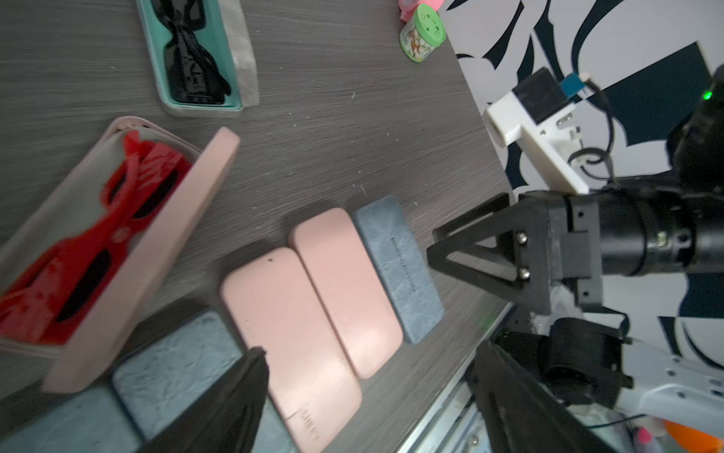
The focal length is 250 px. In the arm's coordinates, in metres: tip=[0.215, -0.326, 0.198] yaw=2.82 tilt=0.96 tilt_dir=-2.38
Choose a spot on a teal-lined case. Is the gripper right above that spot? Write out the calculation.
Teal-lined case: at (196, 59)
Going straight down, the gripper lands at: (271, 336)
Offset right in the image ≈ -0.098 m
Offset up in the image ≈ 0.241 m
Image right, in the arm's axes = (cos(yaw), sin(yaw)) = (cos(2.82), sin(2.82)) = (-0.949, 0.316)
Image up, in the arm's axes = (-sin(yaw), cos(yaw)) = (-0.316, -0.949)
Move = offset right * image right + offset up * image up = -0.098 * (-0.949, 0.316) + 0.241 * (-0.316, -0.949) = (0.017, -0.260) m
New position = tip + move = (0.215, -0.326) + (0.017, -0.260) = (0.232, -0.586) m
Length of the move = sqrt(0.017^2 + (-0.260)^2) = 0.261 m
Lined up (within 0.02 m)? 0.261 >= 0.02, so no
